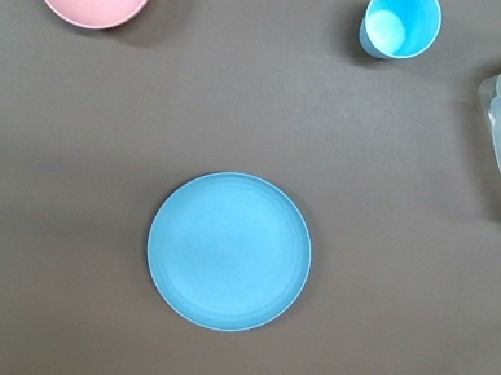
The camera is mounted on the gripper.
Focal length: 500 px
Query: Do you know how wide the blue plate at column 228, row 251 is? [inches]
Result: 7.9 inches
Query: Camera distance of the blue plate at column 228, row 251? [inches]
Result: 24.7 inches
